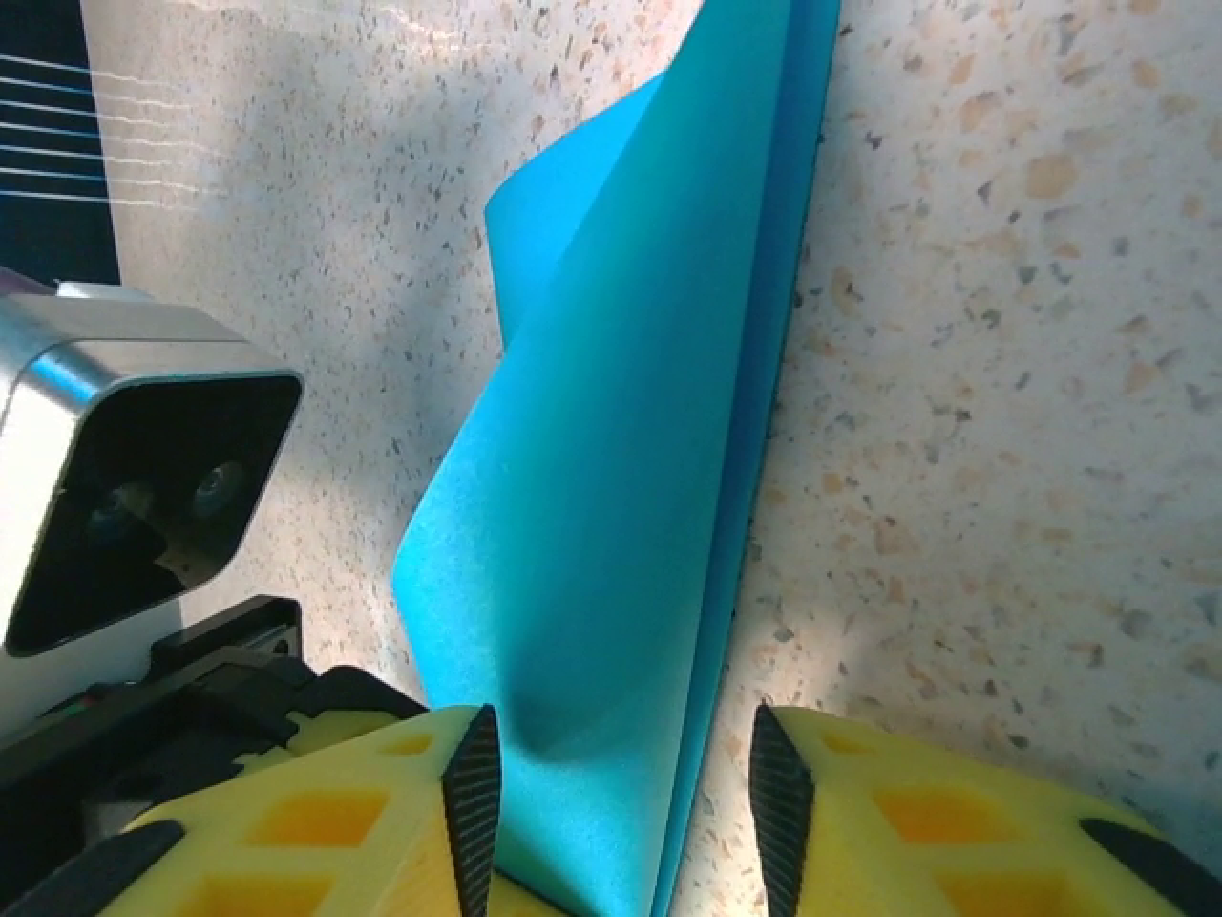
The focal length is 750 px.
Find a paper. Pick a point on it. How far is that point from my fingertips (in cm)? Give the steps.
Where the fingertips would meet: at (624, 744), depth: about 9.3 cm
Paper: at (566, 568), depth: about 10.3 cm
Ahead = object depth - fingertip depth = 10.3 - 9.3 = 1.0 cm
Right of the fingertips: about -0.8 cm
Down from the fingertips: about -2.1 cm
Straight-line distance = sqrt(ahead^2 + right^2 + down^2) = sqrt(1.0^2 + (-0.8)^2 + (-2.1)^2) = 2.5 cm
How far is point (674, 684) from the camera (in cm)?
10.5
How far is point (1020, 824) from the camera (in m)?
0.062
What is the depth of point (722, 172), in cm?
8.8
